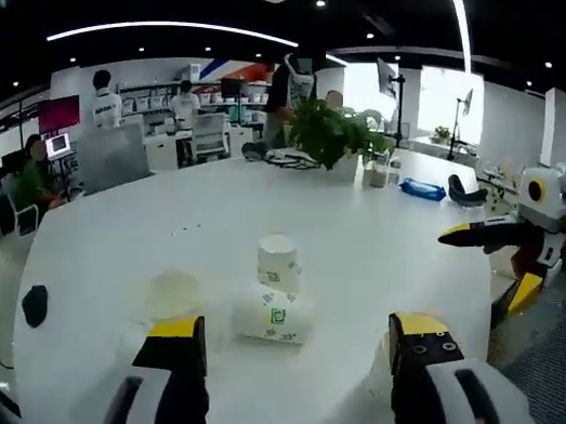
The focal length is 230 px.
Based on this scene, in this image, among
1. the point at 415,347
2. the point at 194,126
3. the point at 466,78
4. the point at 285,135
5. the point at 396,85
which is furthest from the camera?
the point at 466,78

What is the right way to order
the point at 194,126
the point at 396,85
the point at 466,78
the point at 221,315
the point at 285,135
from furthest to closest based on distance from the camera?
the point at 466,78
the point at 194,126
the point at 396,85
the point at 285,135
the point at 221,315

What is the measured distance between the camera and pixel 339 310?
0.295 metres

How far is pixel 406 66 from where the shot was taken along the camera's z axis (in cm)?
445.2

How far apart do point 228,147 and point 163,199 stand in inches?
103.62

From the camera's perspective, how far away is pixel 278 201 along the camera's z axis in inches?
25.62

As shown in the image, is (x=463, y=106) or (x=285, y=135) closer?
(x=285, y=135)

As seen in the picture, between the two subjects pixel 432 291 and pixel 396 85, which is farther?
pixel 396 85

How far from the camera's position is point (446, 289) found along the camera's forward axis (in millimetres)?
307

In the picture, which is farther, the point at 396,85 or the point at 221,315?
the point at 396,85

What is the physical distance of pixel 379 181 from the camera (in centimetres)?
79.2

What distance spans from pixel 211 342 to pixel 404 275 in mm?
328

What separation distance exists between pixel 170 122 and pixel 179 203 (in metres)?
4.637

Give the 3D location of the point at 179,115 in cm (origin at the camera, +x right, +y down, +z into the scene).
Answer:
(-191.8, -175.0, 360.9)

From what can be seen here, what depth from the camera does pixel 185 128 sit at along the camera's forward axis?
356.8 centimetres

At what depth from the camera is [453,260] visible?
1.241ft

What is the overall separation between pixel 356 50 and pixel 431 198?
18.238 ft

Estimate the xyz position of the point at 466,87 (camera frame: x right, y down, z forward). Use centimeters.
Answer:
(421.0, -292.1, 339.9)

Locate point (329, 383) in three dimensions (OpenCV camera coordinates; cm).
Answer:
(4.8, 18.8, 19.5)

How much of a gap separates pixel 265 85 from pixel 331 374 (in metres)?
6.833

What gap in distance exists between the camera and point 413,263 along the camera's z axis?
0.382 meters

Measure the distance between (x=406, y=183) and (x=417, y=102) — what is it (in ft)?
17.854

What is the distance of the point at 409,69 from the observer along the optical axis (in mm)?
4422
